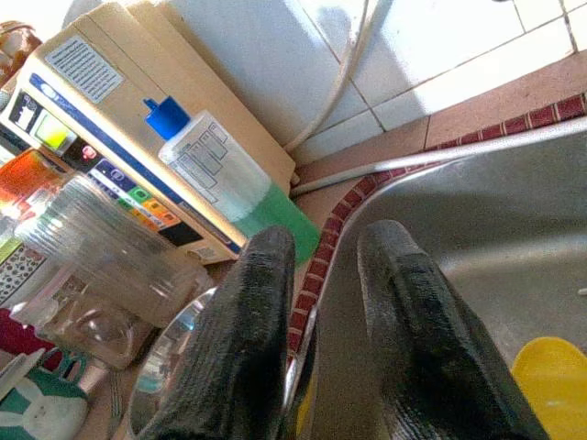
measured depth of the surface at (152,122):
0.30 meters
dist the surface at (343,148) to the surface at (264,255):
0.41 meters
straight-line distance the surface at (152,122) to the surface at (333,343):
0.25 meters
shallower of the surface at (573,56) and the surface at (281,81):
the surface at (573,56)
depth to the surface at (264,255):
0.08 meters
